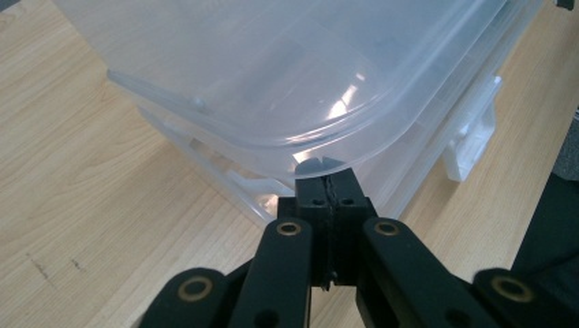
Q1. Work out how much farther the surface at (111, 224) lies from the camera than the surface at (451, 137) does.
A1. approximately 50mm

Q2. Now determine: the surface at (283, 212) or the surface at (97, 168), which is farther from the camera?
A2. the surface at (97, 168)

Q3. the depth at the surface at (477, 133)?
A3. approximately 241mm

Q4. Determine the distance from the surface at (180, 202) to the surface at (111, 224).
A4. approximately 61mm

